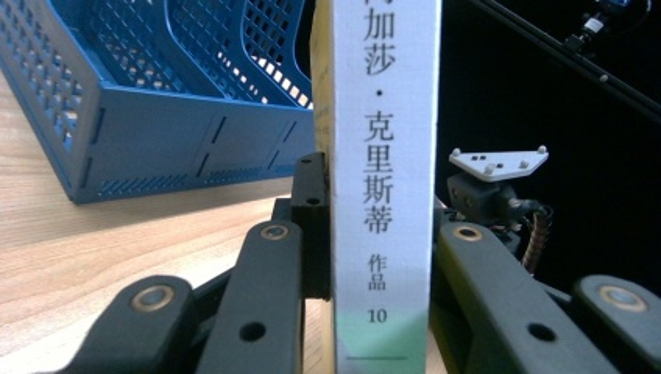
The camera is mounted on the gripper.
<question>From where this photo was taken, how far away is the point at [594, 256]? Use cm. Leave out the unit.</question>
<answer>117.7</answer>
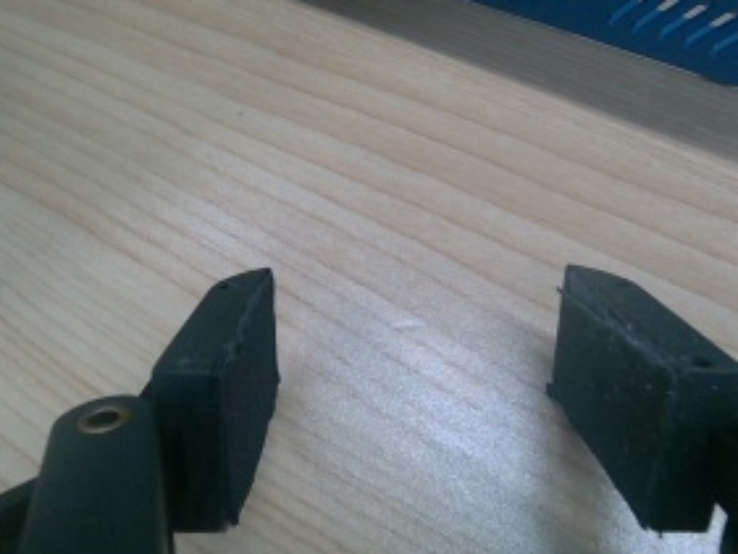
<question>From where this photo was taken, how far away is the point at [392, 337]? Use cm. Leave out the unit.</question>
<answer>11.7</answer>
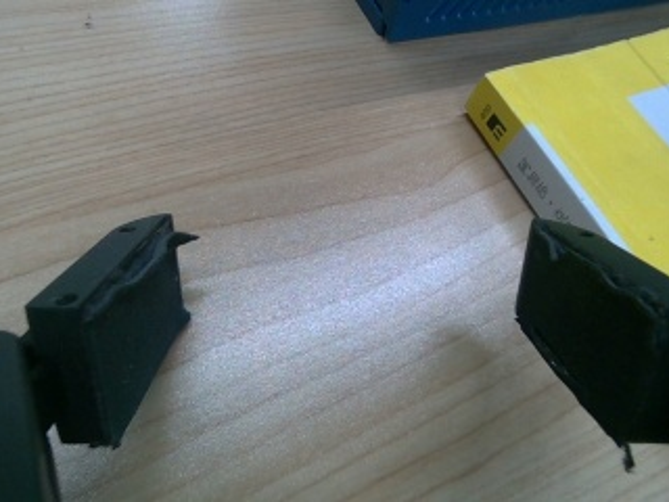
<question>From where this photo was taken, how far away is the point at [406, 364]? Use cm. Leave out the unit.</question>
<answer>10.4</answer>
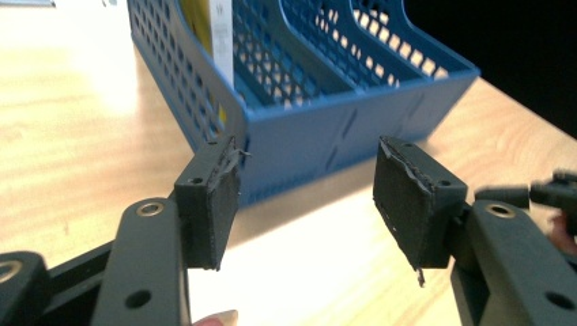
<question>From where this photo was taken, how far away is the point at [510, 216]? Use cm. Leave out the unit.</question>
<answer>6.7</answer>
